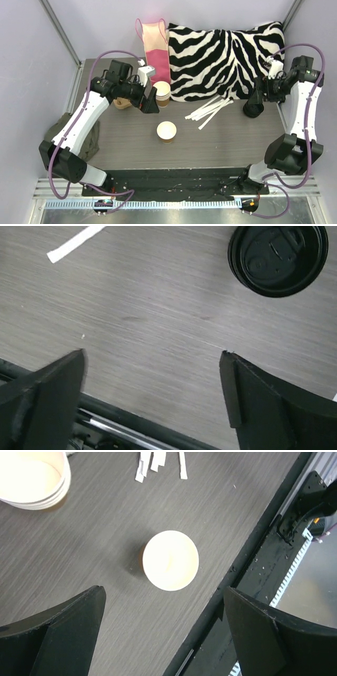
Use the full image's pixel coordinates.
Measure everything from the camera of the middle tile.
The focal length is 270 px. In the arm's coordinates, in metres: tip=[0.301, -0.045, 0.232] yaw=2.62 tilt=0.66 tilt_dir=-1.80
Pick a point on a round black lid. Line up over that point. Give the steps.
Round black lid: pixel (278, 248)
Where the gripper would land: (193, 299)
Gap right in the image ≈ 0.090 m
Gap up in the image ≈ 0.063 m
Image right, in the arm's axes = (cos(yaw), sin(yaw)) = (cos(2.62), sin(2.62)) = (-0.867, 0.498)
Image up, in the arm's axes = (-sin(yaw), cos(yaw)) = (-0.498, -0.867)
Move = gap right × image right + gap up × image up = 0.090 × (-0.867, 0.498) + 0.063 × (-0.498, -0.867) = (-0.109, -0.010) m
Target = tip + move = (0.301, -0.045) + (-0.109, -0.010) = (0.192, -0.055) m
Distance to move = √((-0.109)² + (-0.010)²) = 0.109 m
Lined up to begin with (within 0.02 m)? 0.109 ≥ 0.02, so no
